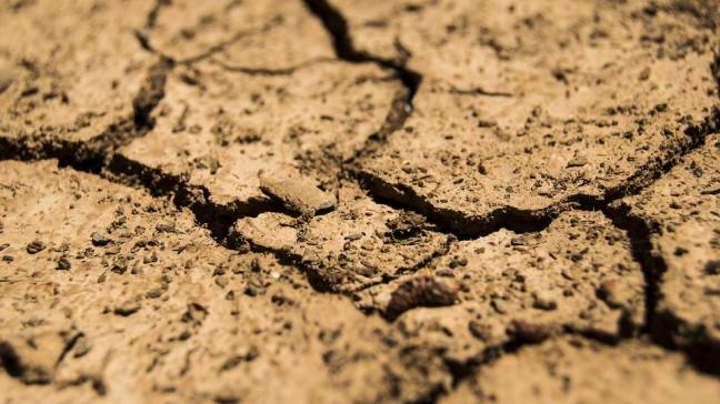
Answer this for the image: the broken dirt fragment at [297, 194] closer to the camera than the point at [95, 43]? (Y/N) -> Y
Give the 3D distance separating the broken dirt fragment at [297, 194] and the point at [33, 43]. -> 14.0 centimeters
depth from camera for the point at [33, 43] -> 33.1 centimeters
